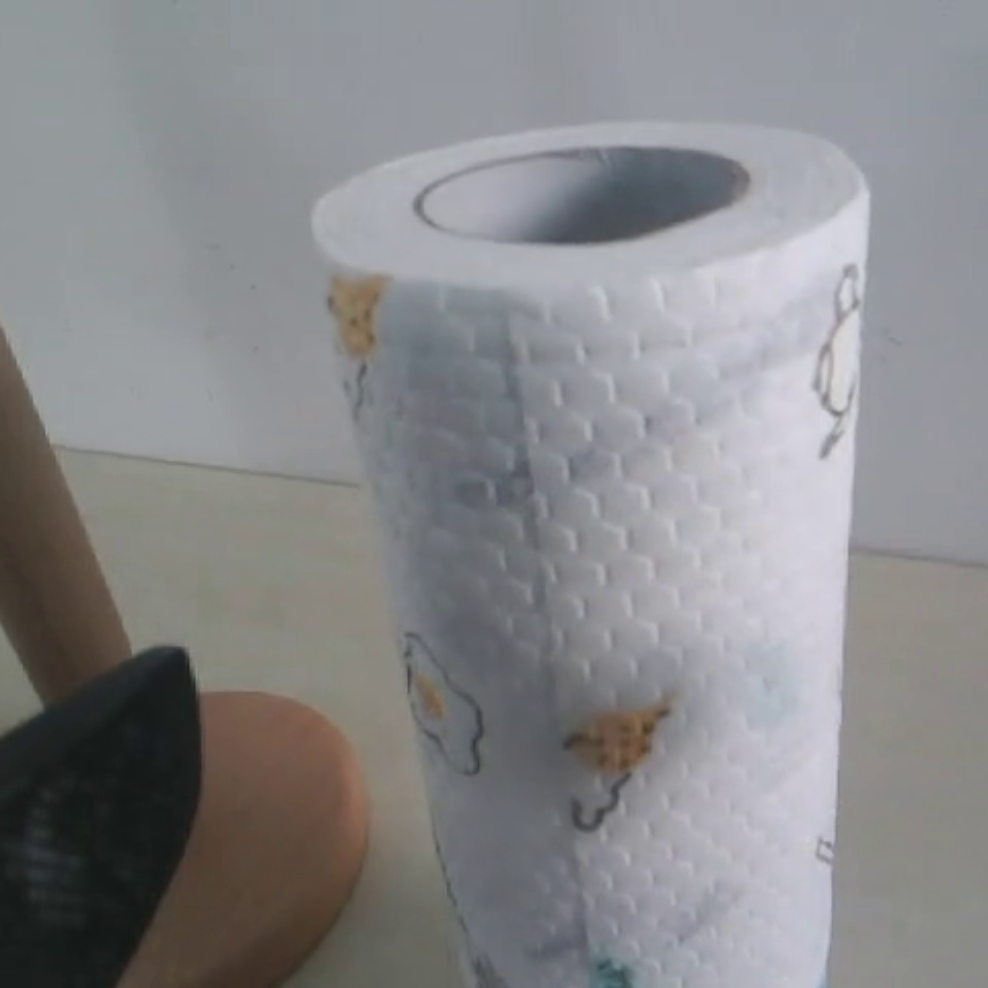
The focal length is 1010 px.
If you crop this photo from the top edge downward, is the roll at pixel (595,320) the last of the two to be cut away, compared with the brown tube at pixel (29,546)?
No
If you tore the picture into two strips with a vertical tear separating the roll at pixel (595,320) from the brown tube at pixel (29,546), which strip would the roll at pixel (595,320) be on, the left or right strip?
Right
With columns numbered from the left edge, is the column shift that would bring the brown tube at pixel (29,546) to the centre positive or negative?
Positive
